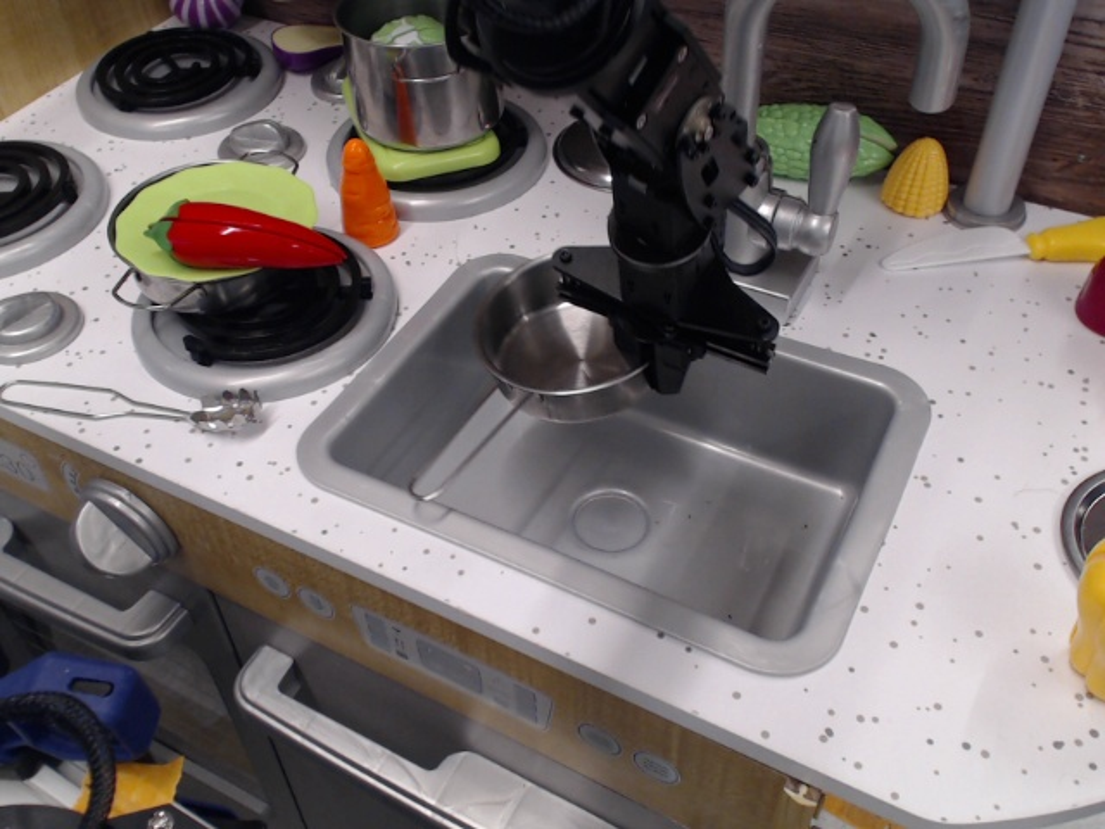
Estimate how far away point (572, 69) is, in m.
0.259
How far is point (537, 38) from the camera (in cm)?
24.4
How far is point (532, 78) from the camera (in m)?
0.277
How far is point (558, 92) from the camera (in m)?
0.274
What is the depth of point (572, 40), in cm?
25.4
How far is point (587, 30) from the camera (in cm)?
25.8
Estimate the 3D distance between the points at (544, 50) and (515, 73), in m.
0.034
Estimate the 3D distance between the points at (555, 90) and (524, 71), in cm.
1.1
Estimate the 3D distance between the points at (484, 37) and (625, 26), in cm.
3.7
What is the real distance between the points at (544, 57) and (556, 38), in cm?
0.8
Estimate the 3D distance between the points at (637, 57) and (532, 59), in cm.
2.9
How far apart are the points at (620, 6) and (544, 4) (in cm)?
3.2
